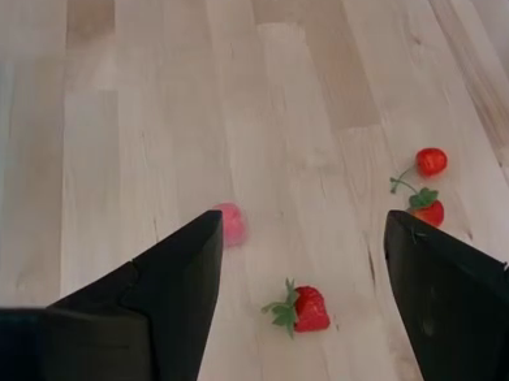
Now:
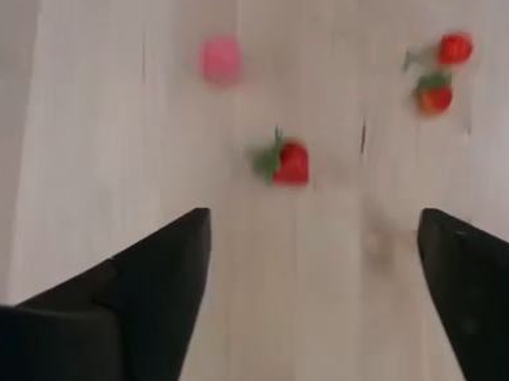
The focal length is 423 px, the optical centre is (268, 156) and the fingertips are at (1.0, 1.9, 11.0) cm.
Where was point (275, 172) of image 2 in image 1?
[295, 322]
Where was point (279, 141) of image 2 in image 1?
[291, 292]
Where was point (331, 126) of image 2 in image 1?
[340, 261]
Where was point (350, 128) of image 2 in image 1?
[358, 258]
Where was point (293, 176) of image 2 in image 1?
[313, 321]
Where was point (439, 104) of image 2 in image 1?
[433, 218]
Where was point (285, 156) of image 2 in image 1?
[301, 304]
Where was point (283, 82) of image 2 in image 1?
[286, 230]
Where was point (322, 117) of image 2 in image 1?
[328, 255]
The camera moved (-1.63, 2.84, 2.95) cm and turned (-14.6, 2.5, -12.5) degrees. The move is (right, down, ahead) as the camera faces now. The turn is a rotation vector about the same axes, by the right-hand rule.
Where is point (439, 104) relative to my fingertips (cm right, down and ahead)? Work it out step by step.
In image 1: (433, 218)
Lens distortion: small
With the camera's turn undone = (433, 218) rotated by (14.6, -2.5, 12.5) degrees = (405, 142)
Parallax in y = 142 - 104 = 38 px
Pixels from centre = 142 - 156 = -14 px
Depth = (focal length * move down - pixels from centre * move ahead) / parallax = (423 * 2.84 - (-14) * 2.95) / 38 = (1201.32 - (-41.3)) / 38 = 1242.62 / 38 = 32.7 cm
Right of the camera ≈ 13.3 cm
Down from the camera ≈ -4.1 cm
From the fingertips = (right, down, depth) - fingertips = (13.3, -4.1, 32.7) - (1.0, 1.9, 11.0) = (12.3, -6.0, 21.7) cm
Would the fingertips close on that exact spot? no
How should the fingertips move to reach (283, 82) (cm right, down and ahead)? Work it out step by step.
In image 1: (286, 230)
Lens distortion: small
With the camera's turn undone = (286, 230) rotated by (14.6, -2.5, 12.5) degrees = (263, 122)
Parallax in y = 122 - 82 = 40 px
Pixels from centre = 122 - 156 = -34 px
Depth = (focal length * move down - pixels from centre * move ahead) / parallax = (423 * 2.84 - (-34) * 2.95) / 40 = (1201.32 - (-100.3)) / 40 = 1301.62 / 40 = 32.5 cm
Right of the camera = (x - centre x) * depth / focal length = (283 - 268) * 32.5 / 423 = 1.2 cm
Down from the camera = (y - centre y) * depth / focal length = (82 - 156) * 32.5 / 423 = -5.7 cm
From the fingertips = (right, down, depth) - fingertips = (1.2, -5.7, 32.5) - (1.0, 1.9, 11.0) = (0.2, -7.6, 21.5) cm
Would the fingertips close on that exact spot? no
